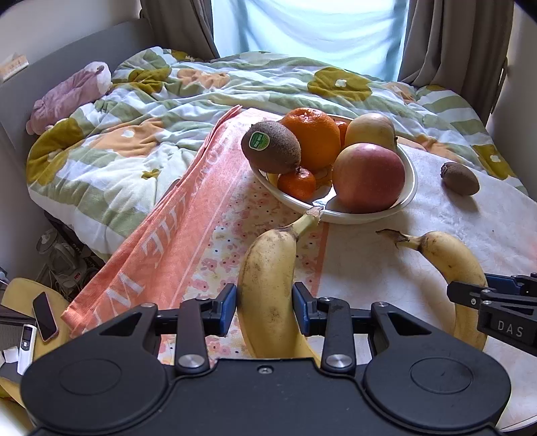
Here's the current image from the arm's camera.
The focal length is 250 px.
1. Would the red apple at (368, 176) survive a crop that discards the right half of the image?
No
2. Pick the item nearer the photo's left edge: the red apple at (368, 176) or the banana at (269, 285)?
The banana
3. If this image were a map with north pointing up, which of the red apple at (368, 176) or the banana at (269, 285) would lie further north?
The red apple
